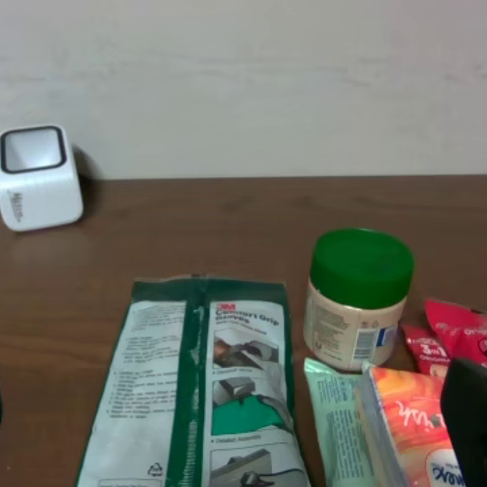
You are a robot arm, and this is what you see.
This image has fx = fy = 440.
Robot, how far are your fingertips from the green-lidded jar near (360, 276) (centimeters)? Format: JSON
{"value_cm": 20}
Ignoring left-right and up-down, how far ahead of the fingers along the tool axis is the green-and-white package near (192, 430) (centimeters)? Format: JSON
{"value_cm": 12}
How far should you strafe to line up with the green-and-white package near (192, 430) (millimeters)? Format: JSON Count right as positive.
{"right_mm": -13}
